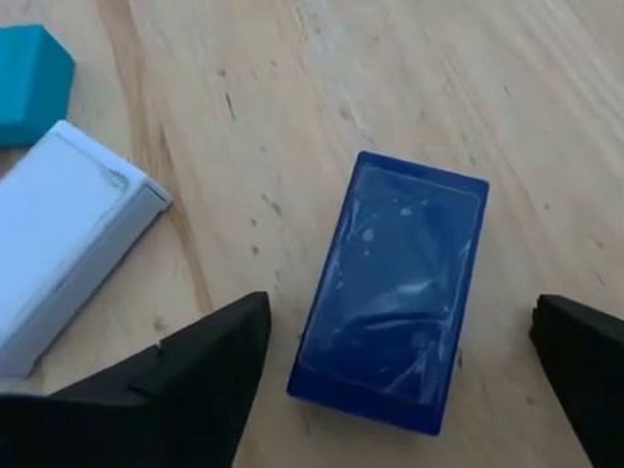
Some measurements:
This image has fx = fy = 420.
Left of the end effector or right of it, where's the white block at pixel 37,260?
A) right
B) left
B
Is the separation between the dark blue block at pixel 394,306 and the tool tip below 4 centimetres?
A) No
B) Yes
B
